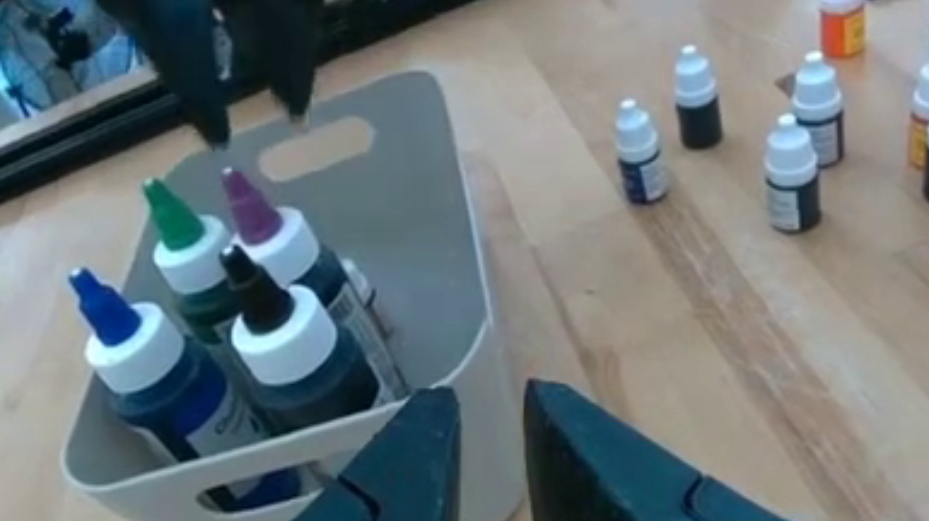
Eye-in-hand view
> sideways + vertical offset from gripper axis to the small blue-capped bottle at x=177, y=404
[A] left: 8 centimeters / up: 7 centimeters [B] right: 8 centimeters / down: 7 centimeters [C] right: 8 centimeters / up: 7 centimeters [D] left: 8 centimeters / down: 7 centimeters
D
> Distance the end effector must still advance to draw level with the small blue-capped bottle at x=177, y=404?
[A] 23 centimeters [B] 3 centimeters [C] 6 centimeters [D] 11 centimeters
D
